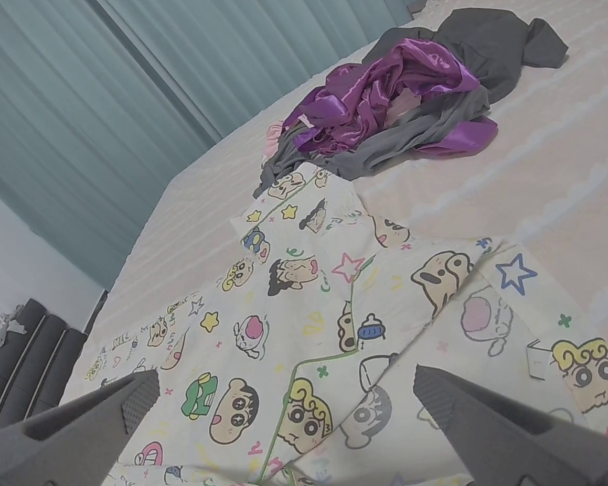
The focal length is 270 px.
Distance of the point at (80, 51) from camera < 40 centimeters? (Y/N)
N
Distance of the point at (44, 327) from camera < 240 centimeters? (Y/N)
Y
Distance of the point at (383, 406) from camera < 7.1 centimeters? (Y/N)
N
Distance of the point at (91, 293) from camera < 100 centimeters? (Y/N)
N
Distance of the point at (188, 436) from camera < 40 centimeters? (Y/N)
Y
Distance of the point at (87, 75) from camera < 70 centimeters? (Y/N)
N
Q: distance between the point at (44, 327) and the point at (87, 75), in cm?
165 centimeters
